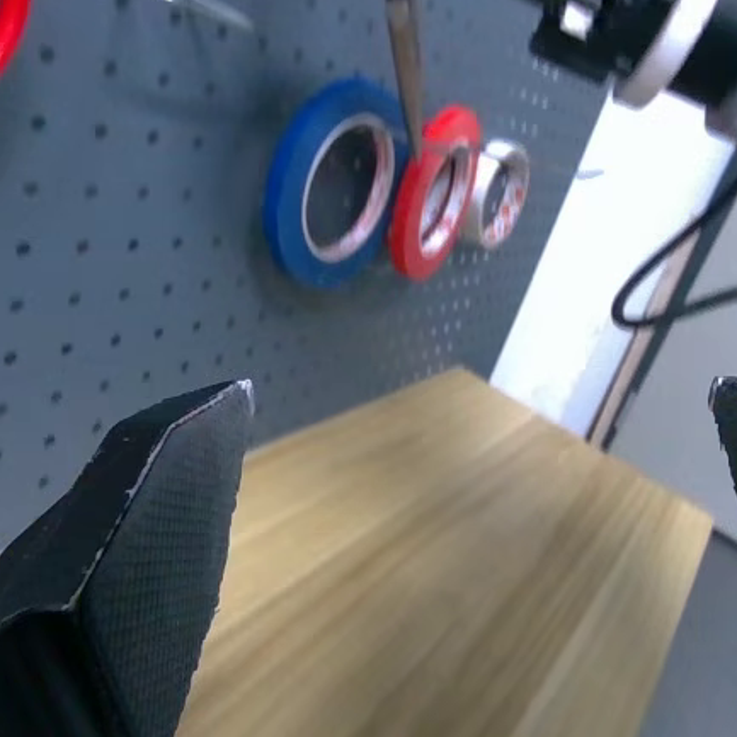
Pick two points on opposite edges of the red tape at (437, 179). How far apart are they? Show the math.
Physical size ≈ 12.2 cm
Edge pixels: (415, 280), (454, 105)
Size in pixels = √((454 − 415)² + (280 − 105)²) = 179 px
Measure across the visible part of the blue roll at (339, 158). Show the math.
Physical size ≈ 11.2 cm
Edge pixels: (305, 282), (361, 81)
Size in pixels = √((361 − 305)² + (282 − 81)²) = 209 px
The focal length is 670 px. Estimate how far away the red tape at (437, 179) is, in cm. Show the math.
Distance from the camera = focal length × physical size ÷ size in pixels = 670 × 12.2 ÷ 179 = 45.7 cm
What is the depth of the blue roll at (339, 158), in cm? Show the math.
Distance from the camera = focal length × physical size ÷ size in pixels = 670 × 11.2 ÷ 209 = 35.9 cm
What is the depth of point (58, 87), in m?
0.229
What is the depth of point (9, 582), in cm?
5.9
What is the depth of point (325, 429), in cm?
51.9
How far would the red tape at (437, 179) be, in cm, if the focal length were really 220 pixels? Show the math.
Distance from the camera = focal length × physical size ÷ size in pixels = 220 × 12.2 ÷ 179 = 15.0 cm
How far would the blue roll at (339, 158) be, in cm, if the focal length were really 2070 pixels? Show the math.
Distance from the camera = focal length × physical size ÷ size in pixels = 2070 × 11.2 ÷ 209 = 110.9 cm
